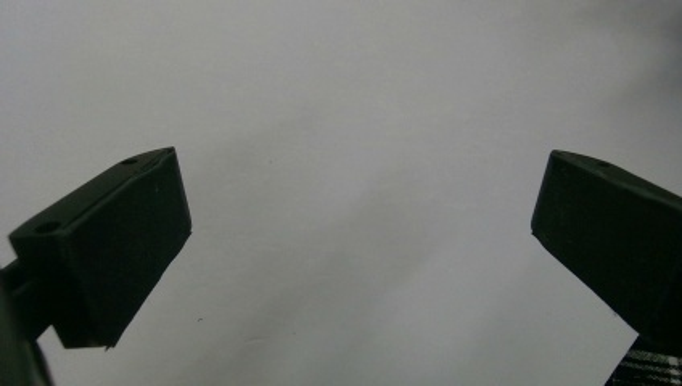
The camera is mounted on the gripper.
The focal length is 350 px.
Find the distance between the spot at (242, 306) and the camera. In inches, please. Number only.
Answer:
6
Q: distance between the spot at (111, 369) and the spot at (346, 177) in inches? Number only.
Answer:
5
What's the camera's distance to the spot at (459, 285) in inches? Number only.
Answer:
7
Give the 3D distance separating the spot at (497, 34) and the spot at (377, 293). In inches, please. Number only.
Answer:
9
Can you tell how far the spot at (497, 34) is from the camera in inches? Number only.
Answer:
10
